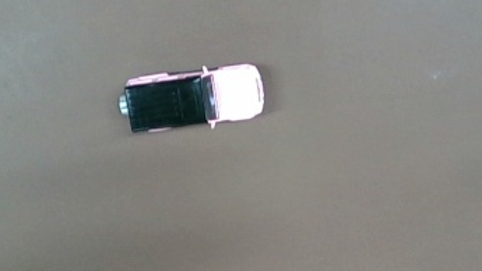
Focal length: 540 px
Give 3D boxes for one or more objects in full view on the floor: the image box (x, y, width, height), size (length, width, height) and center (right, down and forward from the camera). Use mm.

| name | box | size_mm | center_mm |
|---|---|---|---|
| pink toy car | [119, 64, 145, 69] | [130, 52, 33] | [-44, -36, 514] |

